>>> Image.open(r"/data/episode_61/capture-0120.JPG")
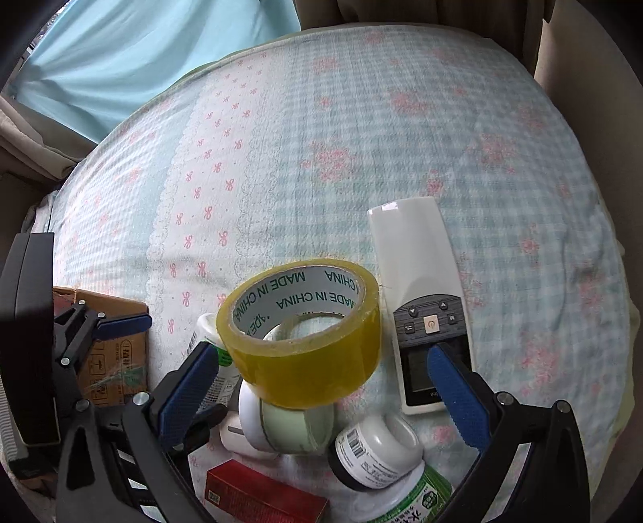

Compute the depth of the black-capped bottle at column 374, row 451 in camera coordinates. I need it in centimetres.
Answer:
around 12.4 cm
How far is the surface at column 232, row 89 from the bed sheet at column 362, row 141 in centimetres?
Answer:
around 28.0 cm
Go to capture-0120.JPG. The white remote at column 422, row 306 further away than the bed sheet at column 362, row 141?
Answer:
nope
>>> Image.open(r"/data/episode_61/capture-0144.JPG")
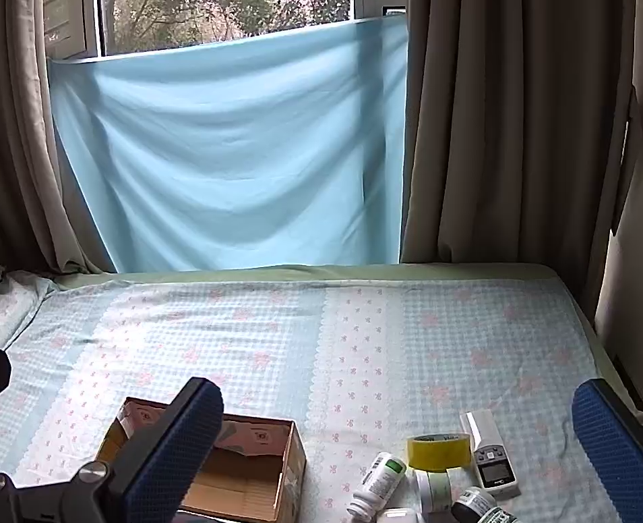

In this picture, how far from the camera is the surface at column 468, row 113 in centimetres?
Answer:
around 85.8 cm
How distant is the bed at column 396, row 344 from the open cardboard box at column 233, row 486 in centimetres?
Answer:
around 42.5 cm
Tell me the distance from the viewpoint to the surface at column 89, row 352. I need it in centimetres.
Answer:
around 90.8 cm
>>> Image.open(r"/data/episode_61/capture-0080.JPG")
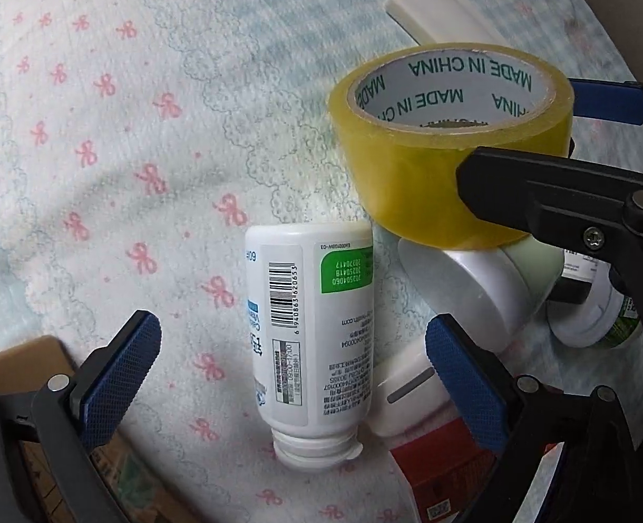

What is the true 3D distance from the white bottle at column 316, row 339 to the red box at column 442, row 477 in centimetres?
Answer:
around 10.7 cm
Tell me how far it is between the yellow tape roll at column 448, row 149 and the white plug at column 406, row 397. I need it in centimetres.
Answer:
around 11.7 cm
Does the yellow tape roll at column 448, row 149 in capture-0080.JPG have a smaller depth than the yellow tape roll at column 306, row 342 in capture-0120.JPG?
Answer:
yep
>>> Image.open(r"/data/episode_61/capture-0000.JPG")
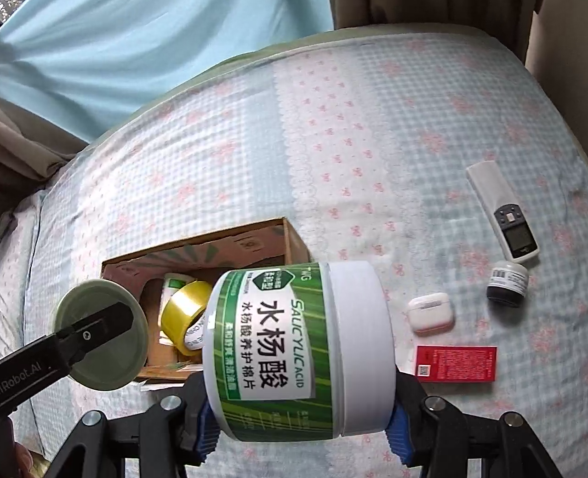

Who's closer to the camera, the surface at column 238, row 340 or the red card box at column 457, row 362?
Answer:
the surface at column 238, row 340
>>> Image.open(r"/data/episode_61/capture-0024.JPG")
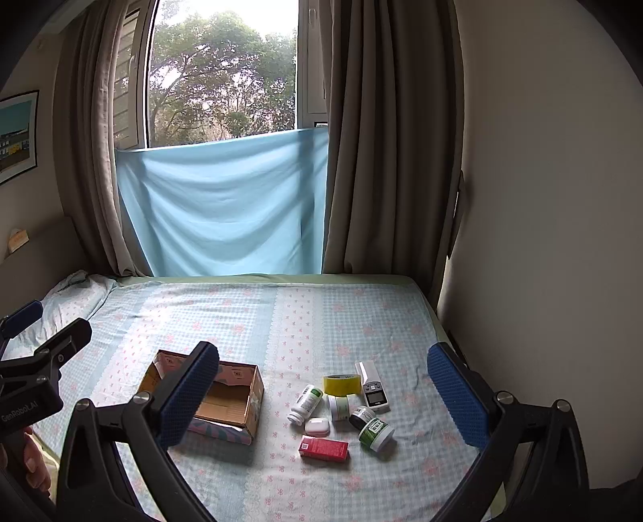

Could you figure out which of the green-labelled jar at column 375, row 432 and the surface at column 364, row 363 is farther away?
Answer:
the surface at column 364, row 363
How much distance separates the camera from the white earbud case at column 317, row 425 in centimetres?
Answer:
around 51.2 cm
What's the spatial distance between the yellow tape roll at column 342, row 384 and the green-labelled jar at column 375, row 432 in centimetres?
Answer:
around 14.0 cm
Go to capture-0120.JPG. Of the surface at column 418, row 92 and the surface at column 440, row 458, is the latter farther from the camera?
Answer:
nope
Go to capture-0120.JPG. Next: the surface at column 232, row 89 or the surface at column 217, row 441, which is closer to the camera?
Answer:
the surface at column 217, row 441
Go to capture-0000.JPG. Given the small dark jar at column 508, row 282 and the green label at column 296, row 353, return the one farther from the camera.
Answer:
the small dark jar
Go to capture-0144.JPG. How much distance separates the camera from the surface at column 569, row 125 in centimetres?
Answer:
around 83.5 cm
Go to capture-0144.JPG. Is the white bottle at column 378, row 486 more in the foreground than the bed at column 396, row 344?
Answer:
yep
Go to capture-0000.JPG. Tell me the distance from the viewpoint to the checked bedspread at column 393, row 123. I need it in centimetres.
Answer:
around 42.2 cm
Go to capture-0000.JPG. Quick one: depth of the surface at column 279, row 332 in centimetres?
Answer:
around 7.4 cm
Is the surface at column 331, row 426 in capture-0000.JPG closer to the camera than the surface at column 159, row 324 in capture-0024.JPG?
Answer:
yep
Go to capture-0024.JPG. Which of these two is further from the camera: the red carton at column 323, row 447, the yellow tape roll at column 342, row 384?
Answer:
the yellow tape roll
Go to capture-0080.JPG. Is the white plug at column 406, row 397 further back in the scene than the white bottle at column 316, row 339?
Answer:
yep
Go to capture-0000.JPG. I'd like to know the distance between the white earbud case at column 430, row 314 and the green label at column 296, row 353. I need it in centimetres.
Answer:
around 29.0 cm
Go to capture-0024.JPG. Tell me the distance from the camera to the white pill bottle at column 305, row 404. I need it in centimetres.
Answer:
around 54.1 cm
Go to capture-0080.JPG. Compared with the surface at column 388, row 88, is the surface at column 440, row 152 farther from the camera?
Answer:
nope
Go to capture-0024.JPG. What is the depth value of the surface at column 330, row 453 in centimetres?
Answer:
around 42.8 cm
